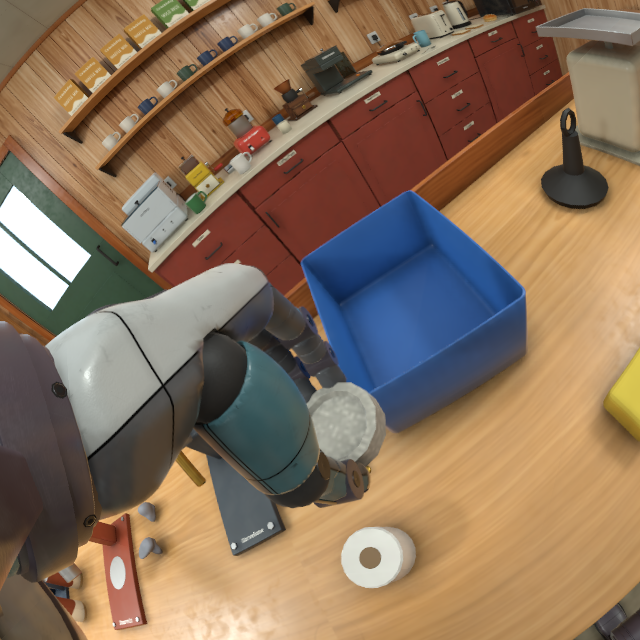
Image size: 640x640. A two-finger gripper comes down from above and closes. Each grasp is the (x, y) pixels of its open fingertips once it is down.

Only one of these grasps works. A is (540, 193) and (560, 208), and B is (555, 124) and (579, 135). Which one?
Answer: B

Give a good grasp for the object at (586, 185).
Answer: [[547, 128], [585, 131]]

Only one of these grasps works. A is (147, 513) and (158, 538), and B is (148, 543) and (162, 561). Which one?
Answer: B

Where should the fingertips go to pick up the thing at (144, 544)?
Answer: [[150, 536], [163, 562]]

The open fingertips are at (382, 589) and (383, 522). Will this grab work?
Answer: Yes

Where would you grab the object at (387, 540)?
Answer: [[375, 519], [388, 593]]

